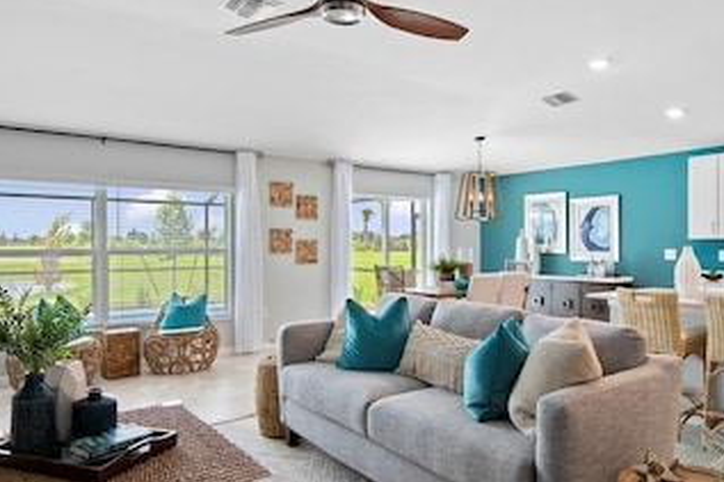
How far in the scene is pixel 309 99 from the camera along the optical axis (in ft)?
14.7

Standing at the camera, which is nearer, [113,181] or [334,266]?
[113,181]

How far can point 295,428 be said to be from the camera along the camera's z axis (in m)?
3.23

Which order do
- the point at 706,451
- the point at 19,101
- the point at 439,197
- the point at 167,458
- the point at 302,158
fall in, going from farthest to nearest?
the point at 439,197
the point at 302,158
the point at 19,101
the point at 706,451
the point at 167,458

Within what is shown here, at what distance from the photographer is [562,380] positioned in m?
2.01

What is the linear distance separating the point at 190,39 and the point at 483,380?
98.6 inches

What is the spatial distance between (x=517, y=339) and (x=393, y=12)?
1.42 metres

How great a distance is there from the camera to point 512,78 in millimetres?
3828

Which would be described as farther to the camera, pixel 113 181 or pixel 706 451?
pixel 113 181

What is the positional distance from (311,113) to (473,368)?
10.3ft

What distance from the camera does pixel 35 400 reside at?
196 centimetres

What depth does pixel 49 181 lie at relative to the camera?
5380mm

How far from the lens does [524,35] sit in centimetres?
306

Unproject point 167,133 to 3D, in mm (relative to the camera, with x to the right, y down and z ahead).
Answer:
(-1838, -1018, 5550)

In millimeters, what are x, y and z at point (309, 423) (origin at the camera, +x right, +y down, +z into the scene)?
(-278, 1021, 3092)

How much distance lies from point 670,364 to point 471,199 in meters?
3.53

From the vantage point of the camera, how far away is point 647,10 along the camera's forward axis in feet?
8.80

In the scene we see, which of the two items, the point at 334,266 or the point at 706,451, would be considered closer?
the point at 706,451

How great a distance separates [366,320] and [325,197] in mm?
4095

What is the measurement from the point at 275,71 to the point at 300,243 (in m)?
3.32

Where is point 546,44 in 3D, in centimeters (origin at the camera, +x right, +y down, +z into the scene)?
(108, -112, 318)

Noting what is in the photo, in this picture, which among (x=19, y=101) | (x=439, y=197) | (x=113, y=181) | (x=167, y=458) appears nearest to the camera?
(x=167, y=458)

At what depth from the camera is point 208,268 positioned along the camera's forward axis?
638 centimetres
